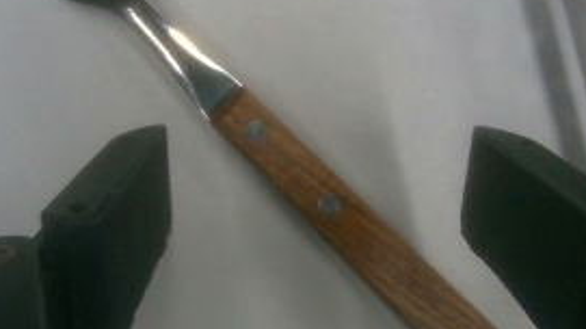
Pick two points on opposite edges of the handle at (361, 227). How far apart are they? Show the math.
Physical size: about 1.4 cm
Edge pixels: (337, 252), (376, 214)
Apparent size = sqrt((376 - 337)^2 + (252 - 214)^2) = 54 px
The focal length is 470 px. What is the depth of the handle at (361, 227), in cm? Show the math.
Depth = focal length * physical size / apparent size = 470 * 1.4 / 54 = 12.2 cm
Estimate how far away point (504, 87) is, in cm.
13.6
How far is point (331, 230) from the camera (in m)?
0.123
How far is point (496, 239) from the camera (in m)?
0.088
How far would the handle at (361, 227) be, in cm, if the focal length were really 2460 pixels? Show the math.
Depth = focal length * physical size / apparent size = 2460 * 1.4 / 54 = 63.8 cm
